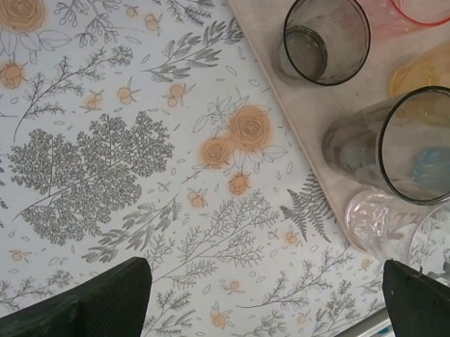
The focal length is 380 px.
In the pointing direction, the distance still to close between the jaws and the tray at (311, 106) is 25.2 cm.
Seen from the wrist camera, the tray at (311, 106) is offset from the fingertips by 4.6 cm to the right.
